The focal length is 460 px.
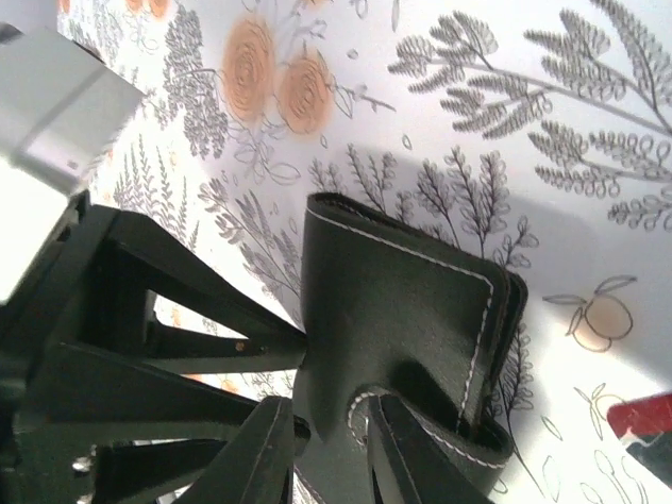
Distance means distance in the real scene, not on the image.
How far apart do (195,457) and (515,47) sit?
14.5 centimetres

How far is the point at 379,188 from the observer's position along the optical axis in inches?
5.62

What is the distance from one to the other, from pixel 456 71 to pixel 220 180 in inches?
5.34

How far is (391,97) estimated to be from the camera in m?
0.134

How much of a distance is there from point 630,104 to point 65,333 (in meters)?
0.144

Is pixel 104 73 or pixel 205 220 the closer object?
pixel 104 73

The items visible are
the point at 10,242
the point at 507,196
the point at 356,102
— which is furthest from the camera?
the point at 356,102

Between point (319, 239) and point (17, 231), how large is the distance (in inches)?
3.21

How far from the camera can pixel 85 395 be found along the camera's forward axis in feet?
0.346

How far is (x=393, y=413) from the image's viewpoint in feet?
0.264

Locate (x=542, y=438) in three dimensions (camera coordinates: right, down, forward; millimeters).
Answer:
(51, 46, 112)

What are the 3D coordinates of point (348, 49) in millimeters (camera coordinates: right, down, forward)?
(4, -64, 145)

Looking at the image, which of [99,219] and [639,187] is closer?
[639,187]

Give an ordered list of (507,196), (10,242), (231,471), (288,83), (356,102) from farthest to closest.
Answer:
(288,83) → (356,102) → (507,196) → (10,242) → (231,471)

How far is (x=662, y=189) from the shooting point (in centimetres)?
8.7

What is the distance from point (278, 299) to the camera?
0.196 m

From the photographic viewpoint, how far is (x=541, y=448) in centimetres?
11.3

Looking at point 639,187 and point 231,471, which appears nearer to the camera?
point 231,471

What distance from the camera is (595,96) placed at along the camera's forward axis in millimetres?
94

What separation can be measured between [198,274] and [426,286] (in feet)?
0.259

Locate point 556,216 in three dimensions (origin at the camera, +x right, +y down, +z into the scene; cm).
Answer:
(4.9, -0.8, 10.3)

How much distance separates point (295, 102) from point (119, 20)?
20.6cm

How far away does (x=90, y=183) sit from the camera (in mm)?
407
